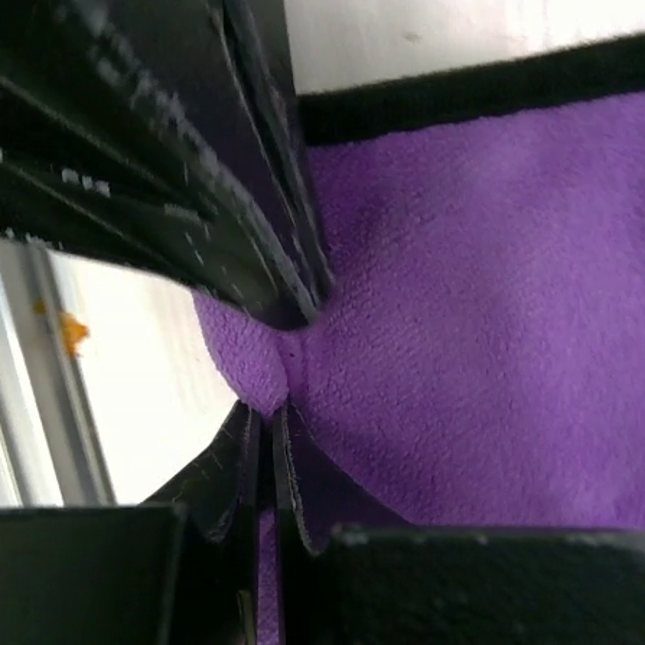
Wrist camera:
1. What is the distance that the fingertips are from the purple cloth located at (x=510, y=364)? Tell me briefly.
About 2.4 inches straight-line.
